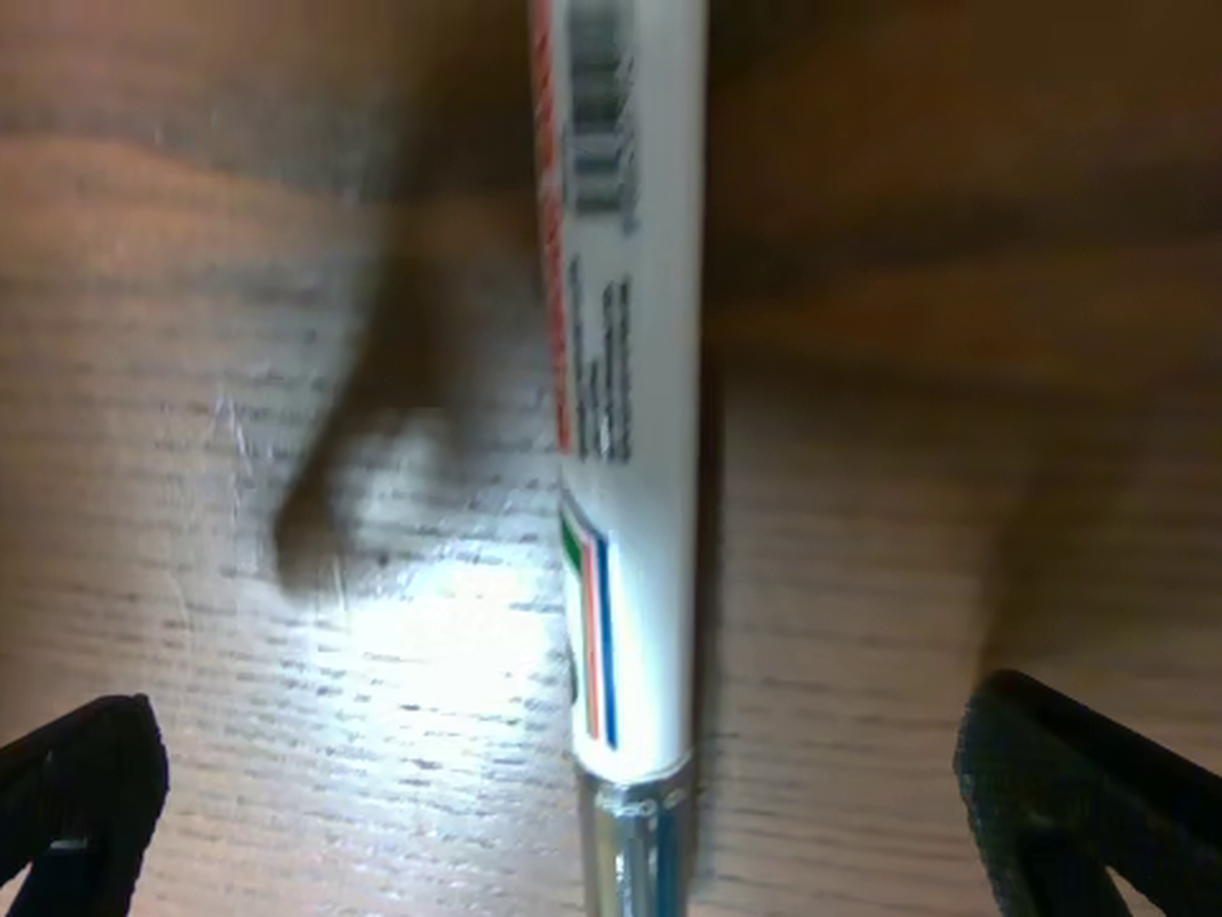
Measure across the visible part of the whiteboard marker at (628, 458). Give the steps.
Real size ≈ 1.4 cm
Opposite edges: (561, 458), (696, 458)
Size in the image = 696 − 561 = 135 px
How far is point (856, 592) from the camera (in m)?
0.101
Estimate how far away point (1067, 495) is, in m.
0.092
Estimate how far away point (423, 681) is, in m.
0.117
